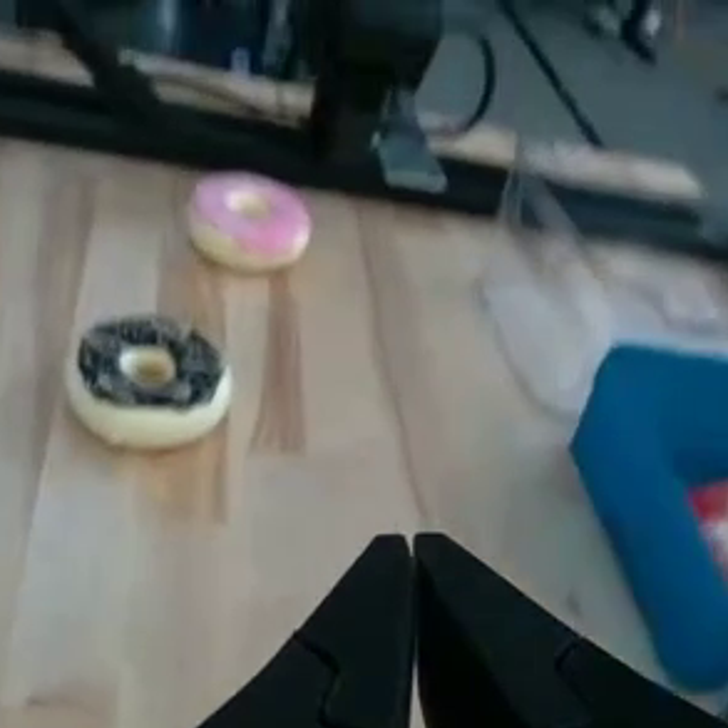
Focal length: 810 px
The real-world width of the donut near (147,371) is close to 0.077 m.
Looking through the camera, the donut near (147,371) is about 0.403 m away.
